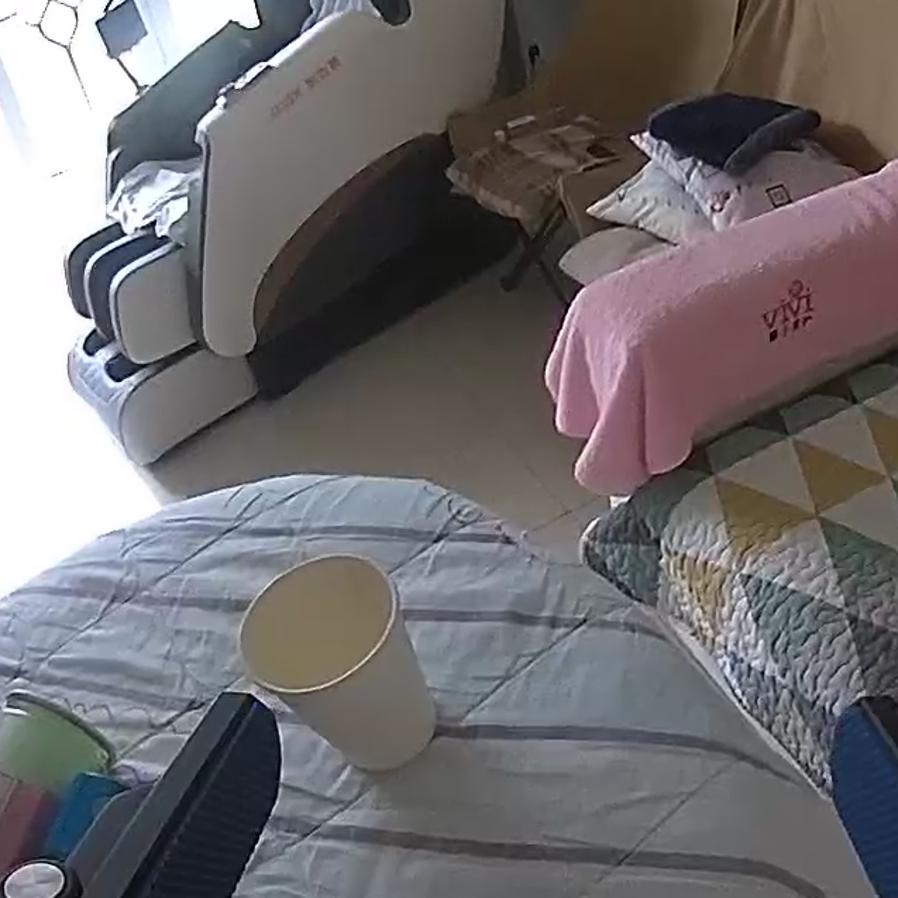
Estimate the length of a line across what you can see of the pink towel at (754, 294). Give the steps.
Real size ≈ 19.5 cm
Opposite edges: (721, 233), (799, 377)
Size in pixels = √((799 − 721)² + (377 − 233)²) = 164 px
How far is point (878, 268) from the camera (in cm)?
100.9
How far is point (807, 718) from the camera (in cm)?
82.9
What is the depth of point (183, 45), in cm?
204.5
